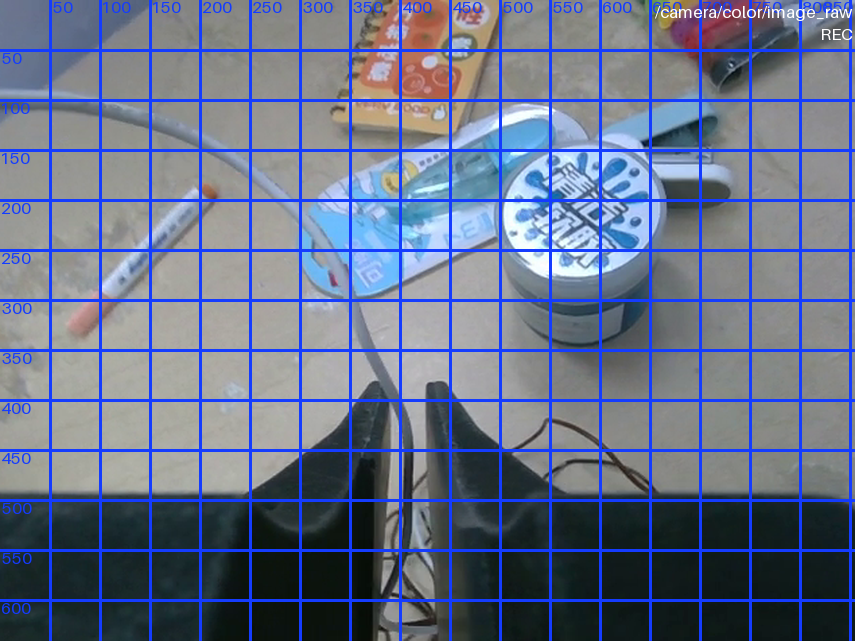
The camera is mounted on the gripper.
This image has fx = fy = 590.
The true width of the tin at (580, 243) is 6.3 centimetres.
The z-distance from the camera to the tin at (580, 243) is 21.8 centimetres.
